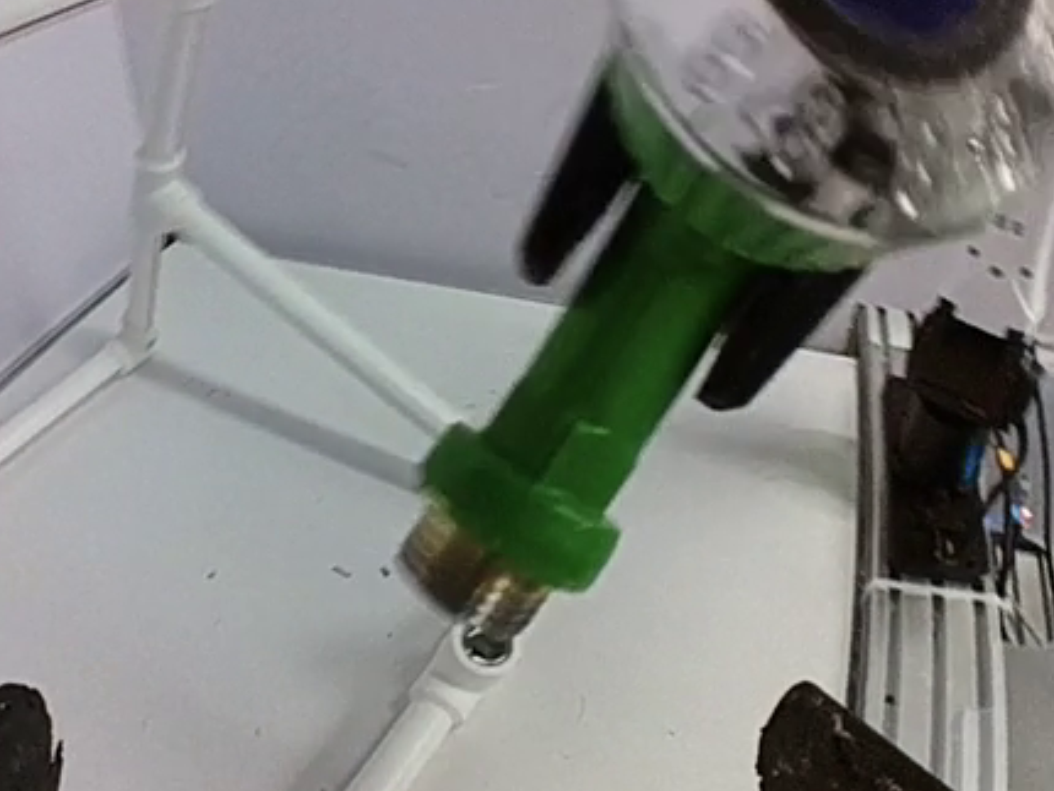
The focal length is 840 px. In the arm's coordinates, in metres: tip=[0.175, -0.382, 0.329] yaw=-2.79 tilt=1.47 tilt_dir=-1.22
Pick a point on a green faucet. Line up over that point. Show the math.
Green faucet: pixel (621, 402)
Where the gripper would land: below the image
Error right in the image ≈ 0.027 m
Error up in the image ≈ 0.030 m
Image right, in the arm's axes = (cos(yaw), sin(yaw)) = (cos(-2.79), sin(-2.79)) = (-0.939, -0.344)
Image up, in the arm's axes = (-sin(yaw), cos(yaw)) = (0.344, -0.939)
Move = error right * image right + error up * image up = 0.027 * (-0.939, -0.344) + 0.030 * (0.344, -0.939) = (-0.015, -0.037) m
New position = tip + move = (0.175, -0.382) + (-0.015, -0.037) = (0.160, -0.419) m
Distance to move = sqrt((-0.015)^2 + (-0.037)^2) = 0.040 m
Already lined up (within 0.02 m)? 0.040 >= 0.02, so no
